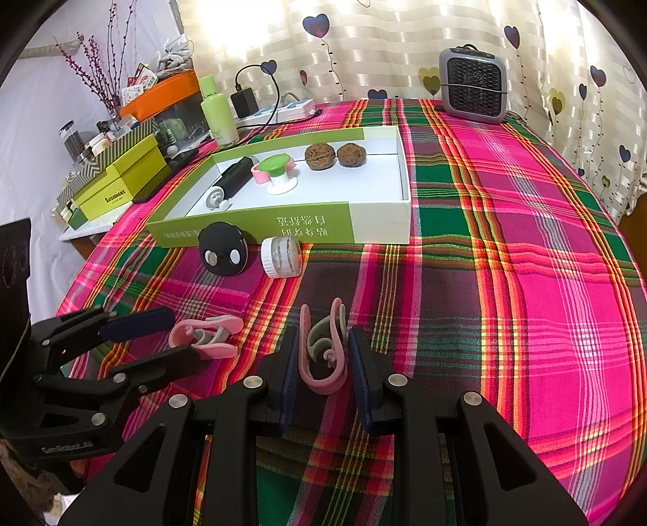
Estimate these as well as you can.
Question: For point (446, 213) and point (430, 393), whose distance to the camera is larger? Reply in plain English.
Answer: Between point (446, 213) and point (430, 393), the greater distance from the camera belongs to point (446, 213).

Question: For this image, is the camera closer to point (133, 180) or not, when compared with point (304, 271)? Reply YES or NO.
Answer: NO.

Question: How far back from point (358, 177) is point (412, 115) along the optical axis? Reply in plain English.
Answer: Measured from the camera, point (412, 115) sits behind point (358, 177) by 4.7 in.

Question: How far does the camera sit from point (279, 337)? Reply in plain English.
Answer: The range from the camera to point (279, 337) is 5.4 in.

